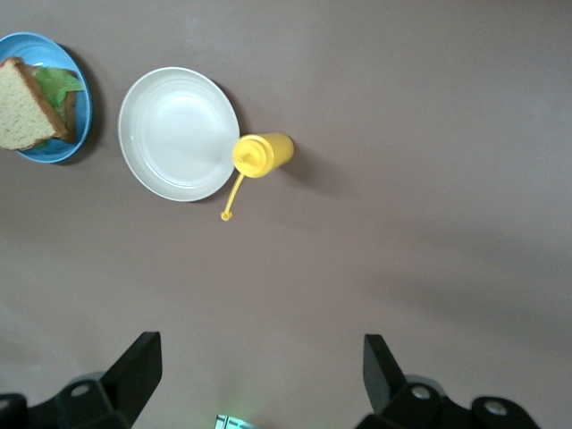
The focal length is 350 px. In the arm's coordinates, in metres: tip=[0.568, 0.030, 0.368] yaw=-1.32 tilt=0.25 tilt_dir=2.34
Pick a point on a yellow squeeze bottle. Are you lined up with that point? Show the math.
Yellow squeeze bottle: pixel (259, 154)
Where the gripper would land: (331, 198)
Gap right in the image ≈ -0.066 m
Gap up in the image ≈ 0.074 m
Image right, in the arm's axes = (cos(yaw), sin(yaw)) = (cos(-1.32), sin(-1.32)) = (0.248, -0.969)
Image up, in the arm's axes = (-sin(yaw), cos(yaw)) = (0.969, 0.248)
Move = gap right * image right + gap up * image up = -0.066 * (0.248, -0.969) + 0.074 * (0.969, 0.248) = (0.055, 0.082) m
Target = tip + move = (0.568, 0.030) + (0.055, 0.082) = (0.623, 0.112) m
Length of the move = sqrt(0.055^2 + 0.082^2) = 0.099 m
Lined up (within 0.02 m)? 0.099 >= 0.02, so no
